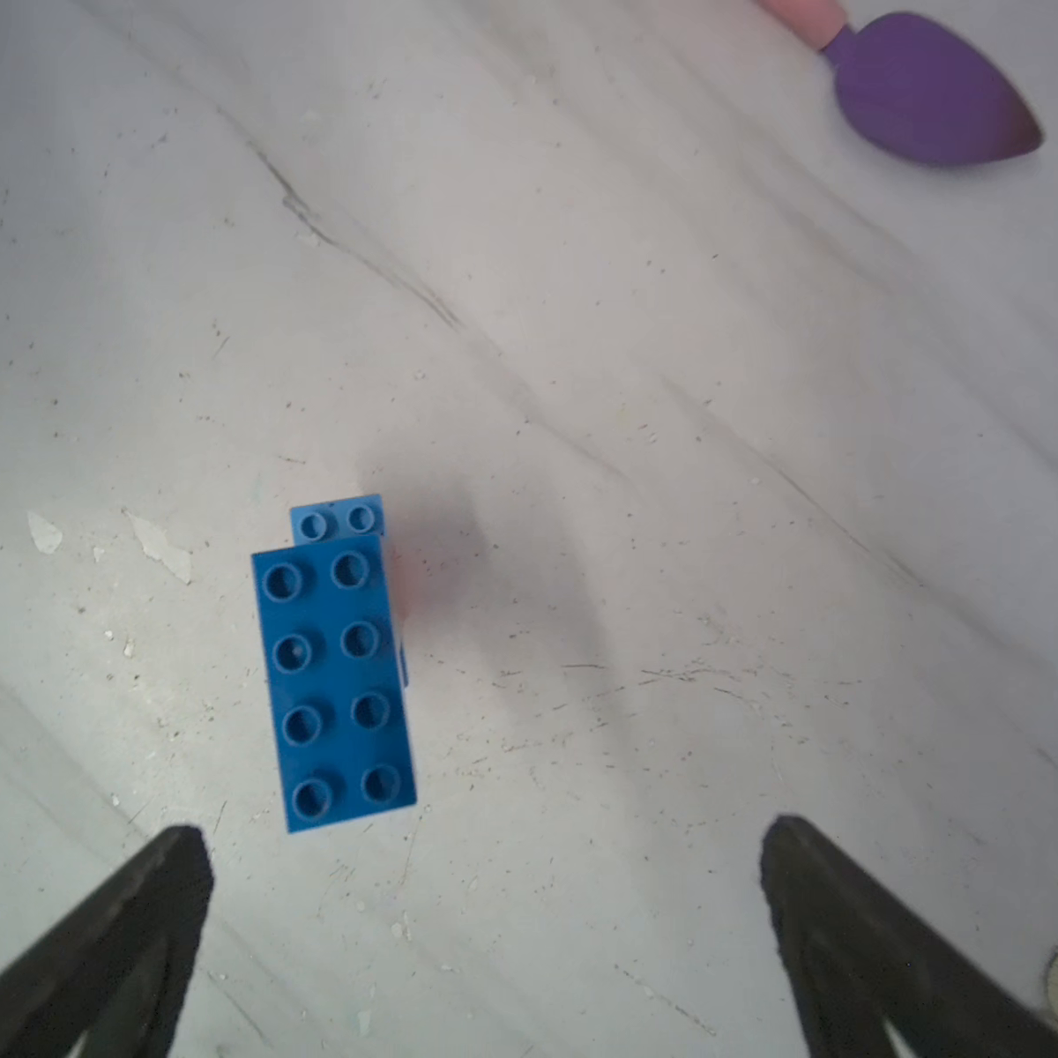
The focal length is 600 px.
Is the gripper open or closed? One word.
Open

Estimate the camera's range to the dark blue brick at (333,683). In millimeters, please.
The camera is 145 millimeters from the dark blue brick at (333,683).

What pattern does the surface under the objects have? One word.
Marble

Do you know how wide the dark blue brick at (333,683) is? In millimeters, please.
I'd estimate 32 millimeters.

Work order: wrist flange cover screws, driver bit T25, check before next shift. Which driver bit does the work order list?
T25 bit

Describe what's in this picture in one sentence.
Blue toy bricks stand on a scuffed, pale marbled surface between two dark gripper fingers, with a purple pointed-oval item with a pink handle at the top right.

